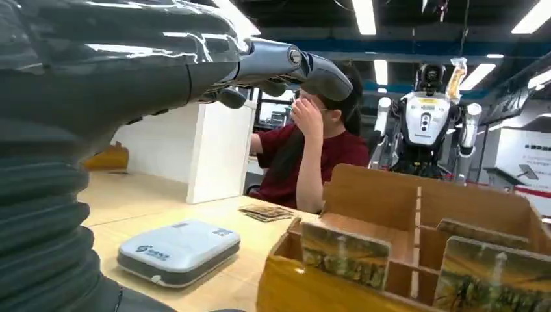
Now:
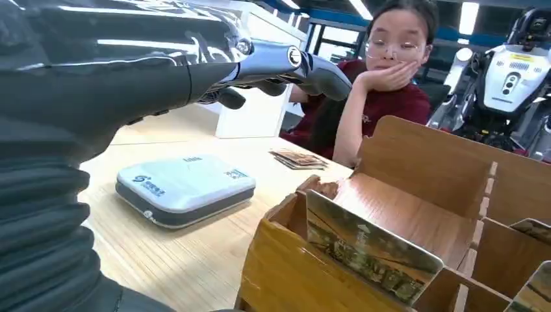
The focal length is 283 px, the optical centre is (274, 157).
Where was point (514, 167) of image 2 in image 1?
[431, 188]
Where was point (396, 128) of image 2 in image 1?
[347, 172]
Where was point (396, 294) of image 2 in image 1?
[372, 284]
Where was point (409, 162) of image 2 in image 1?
[361, 197]
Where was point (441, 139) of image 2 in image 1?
[380, 176]
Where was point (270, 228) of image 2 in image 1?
[275, 261]
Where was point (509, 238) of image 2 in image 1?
[437, 236]
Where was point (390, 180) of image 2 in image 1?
[350, 214]
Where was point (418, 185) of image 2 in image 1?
[371, 214]
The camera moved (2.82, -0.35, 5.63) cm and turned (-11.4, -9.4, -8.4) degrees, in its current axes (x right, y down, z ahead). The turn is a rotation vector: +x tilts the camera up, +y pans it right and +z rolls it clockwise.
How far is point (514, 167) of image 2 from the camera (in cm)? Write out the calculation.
Same point in image 1: (431, 188)
Lens distortion: small
With the camera's turn undone = (431, 188) rotated by (11.4, 9.4, 8.4) degrees = (493, 160)
Parallax in x = 493 - 514 = -21 px
Pixels from centre = 493 - 274 = 219 px
Depth = (focal length * move right - pixels from centre * move ahead) / parallax = (283 * 2.82 - 219 * 5.63) / (-21) = (798.06 - 1232.97) / (-21) = -434.91 / (-21) = 20.7 cm
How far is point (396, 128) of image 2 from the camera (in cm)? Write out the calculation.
Same point in image 1: (347, 172)
Lens distortion: small
With the camera's turn undone = (347, 172) rotated by (11.4, 9.4, 8.4) degrees = (401, 130)
Parallax in x = 401 - 396 = 5 px, too small to triangulate
Depth by eye ~ 23.9 cm
